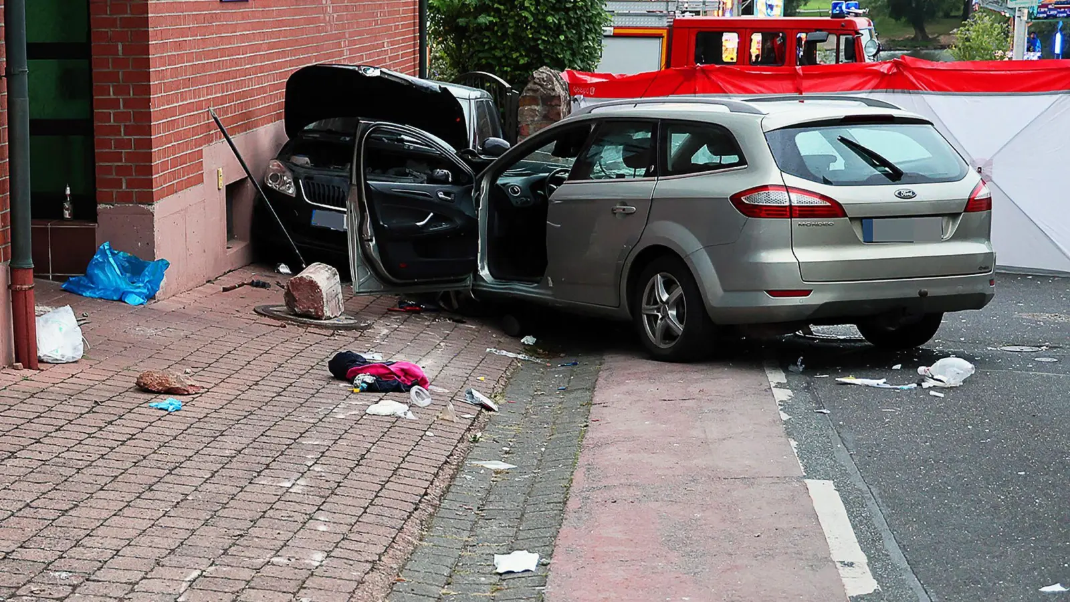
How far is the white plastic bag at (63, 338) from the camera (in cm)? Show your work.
Edges: (60, 306), (60, 363)
Physical size ~ 32.6 cm
Size in the image = 363 - 306 = 57 px
Focal length ~ 1310 px
Depth = focal length * physical size / size in the image = 1310 * 32.6 / 57 = 749.2 cm
